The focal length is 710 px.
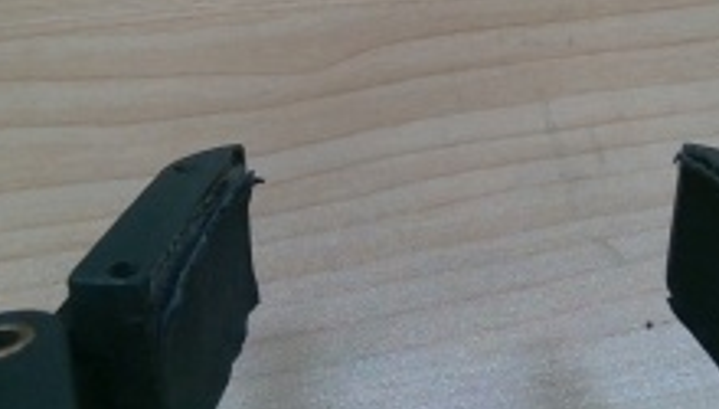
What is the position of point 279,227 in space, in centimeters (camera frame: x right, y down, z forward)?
(-1.6, 0.4, 14.4)

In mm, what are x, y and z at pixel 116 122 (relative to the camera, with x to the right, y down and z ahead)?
(-53, -18, 156)

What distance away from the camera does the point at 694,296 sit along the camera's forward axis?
0.303 feet

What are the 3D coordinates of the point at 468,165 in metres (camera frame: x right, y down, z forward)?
(0.023, -0.009, 0.151)

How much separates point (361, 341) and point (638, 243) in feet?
0.194

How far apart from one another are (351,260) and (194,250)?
64 mm

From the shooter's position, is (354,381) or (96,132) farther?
(96,132)

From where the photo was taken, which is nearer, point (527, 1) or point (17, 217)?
point (17, 217)

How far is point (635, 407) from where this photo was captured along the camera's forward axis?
126 mm

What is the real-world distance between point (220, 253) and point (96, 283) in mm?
19

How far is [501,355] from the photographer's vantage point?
131 millimetres

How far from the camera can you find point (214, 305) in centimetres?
8.4

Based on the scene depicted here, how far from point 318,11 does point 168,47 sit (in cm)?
3.7

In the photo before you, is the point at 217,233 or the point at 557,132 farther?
the point at 557,132

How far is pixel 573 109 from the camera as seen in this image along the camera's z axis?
15.8cm

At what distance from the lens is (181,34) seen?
16.9cm

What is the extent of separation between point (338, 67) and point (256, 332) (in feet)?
0.212

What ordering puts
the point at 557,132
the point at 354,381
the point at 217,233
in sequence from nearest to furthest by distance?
the point at 217,233, the point at 354,381, the point at 557,132

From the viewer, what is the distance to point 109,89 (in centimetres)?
16.1

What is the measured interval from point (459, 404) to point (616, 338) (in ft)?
0.106

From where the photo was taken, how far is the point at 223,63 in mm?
164

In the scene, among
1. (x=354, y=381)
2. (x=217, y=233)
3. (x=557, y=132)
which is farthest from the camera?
(x=557, y=132)

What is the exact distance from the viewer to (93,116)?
6.20 inches
